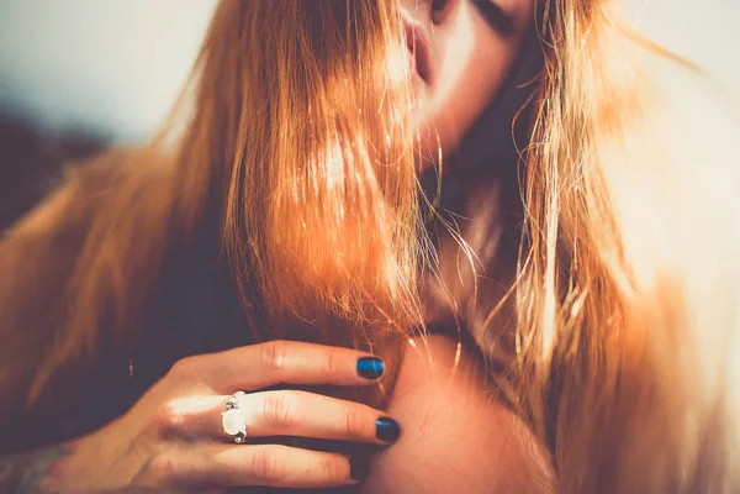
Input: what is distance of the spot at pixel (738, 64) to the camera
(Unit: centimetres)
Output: ~25.9 centimetres
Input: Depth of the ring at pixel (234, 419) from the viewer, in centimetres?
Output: ~24.9 centimetres
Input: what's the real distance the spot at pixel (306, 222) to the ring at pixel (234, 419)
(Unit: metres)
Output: ~0.078 metres
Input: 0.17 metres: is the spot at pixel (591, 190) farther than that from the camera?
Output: Yep
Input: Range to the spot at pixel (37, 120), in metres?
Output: ~0.273 metres
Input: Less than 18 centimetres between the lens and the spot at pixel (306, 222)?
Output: Nope
